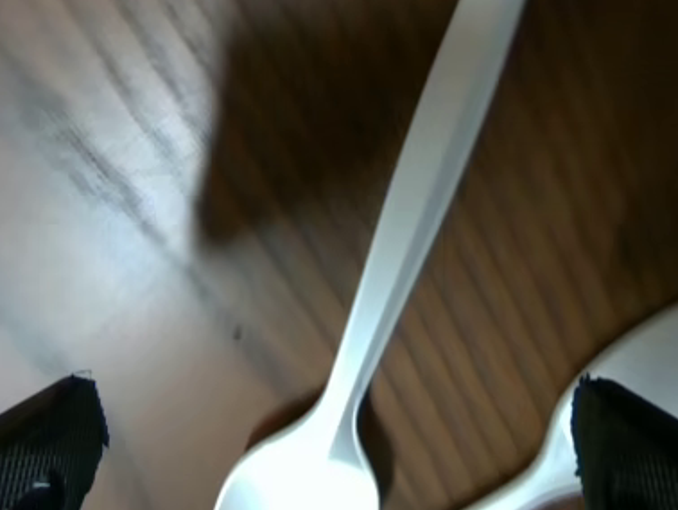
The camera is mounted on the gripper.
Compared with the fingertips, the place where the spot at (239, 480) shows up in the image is lower.
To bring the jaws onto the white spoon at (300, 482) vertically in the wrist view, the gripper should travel 2.0 in down.
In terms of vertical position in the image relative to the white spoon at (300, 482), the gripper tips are further up.
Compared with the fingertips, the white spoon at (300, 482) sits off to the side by 0.3 in left.
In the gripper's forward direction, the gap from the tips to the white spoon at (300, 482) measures 1.0 in.
